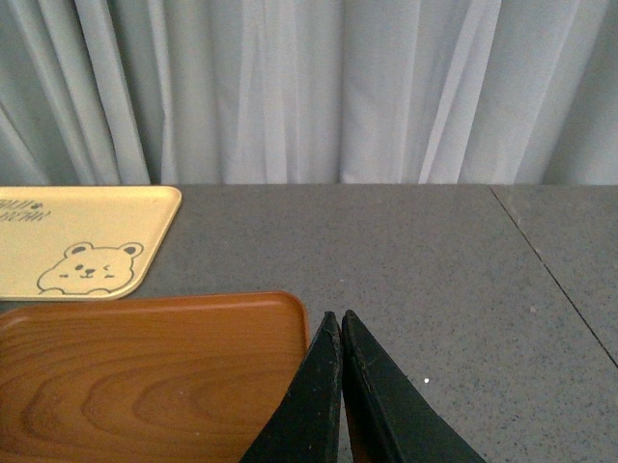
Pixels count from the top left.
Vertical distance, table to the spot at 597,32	21.7 cm
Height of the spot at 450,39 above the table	21.6 cm
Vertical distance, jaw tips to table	21.9 cm
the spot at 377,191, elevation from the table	0.0 cm
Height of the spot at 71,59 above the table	18.9 cm
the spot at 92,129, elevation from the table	9.4 cm
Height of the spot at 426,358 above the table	0.0 cm
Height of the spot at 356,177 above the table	1.6 cm
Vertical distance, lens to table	29.7 cm
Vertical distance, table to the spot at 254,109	12.4 cm
